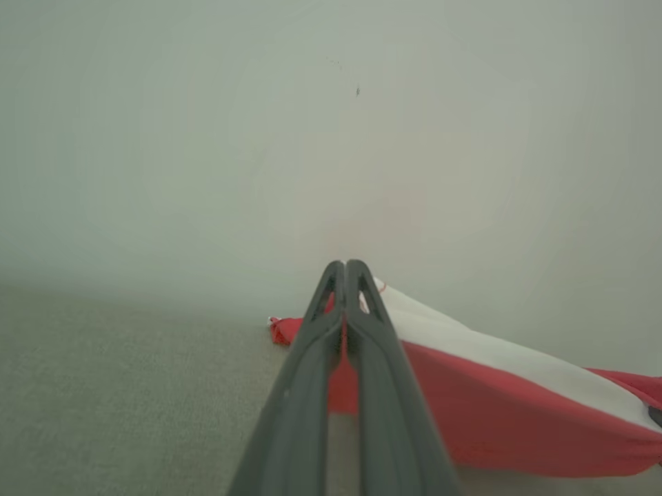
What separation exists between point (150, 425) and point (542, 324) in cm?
65.3

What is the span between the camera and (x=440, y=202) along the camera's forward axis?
0.474 m

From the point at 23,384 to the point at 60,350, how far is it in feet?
0.125

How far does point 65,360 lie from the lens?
0.785ft

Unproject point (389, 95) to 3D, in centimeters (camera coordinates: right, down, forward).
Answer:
(7.0, -18.4, 40.6)

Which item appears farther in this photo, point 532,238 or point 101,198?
point 532,238

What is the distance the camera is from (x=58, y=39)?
0.324 metres

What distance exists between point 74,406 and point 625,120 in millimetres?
728

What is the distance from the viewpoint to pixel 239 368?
0.297 m

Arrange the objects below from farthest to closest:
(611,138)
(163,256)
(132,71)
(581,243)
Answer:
(581,243) > (611,138) > (163,256) > (132,71)

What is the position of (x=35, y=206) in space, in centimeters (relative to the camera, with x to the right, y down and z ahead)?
(-33.0, -4.7, 37.0)

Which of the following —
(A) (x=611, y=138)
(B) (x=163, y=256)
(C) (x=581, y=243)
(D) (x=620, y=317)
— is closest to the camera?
(B) (x=163, y=256)

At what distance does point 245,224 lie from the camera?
1.406ft

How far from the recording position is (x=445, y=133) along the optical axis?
438 millimetres

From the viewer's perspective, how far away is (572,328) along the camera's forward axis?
0.630 metres

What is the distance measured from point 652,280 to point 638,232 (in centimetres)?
13.6

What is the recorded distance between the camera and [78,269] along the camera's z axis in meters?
0.404

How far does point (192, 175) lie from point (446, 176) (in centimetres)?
32.7

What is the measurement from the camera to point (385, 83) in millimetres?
401

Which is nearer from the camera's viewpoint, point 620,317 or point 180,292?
point 180,292

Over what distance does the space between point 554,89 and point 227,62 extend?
0.418 meters

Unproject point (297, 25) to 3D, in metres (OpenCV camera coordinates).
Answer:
(-0.035, -0.238, 0.362)

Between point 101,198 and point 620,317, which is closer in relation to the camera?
point 101,198
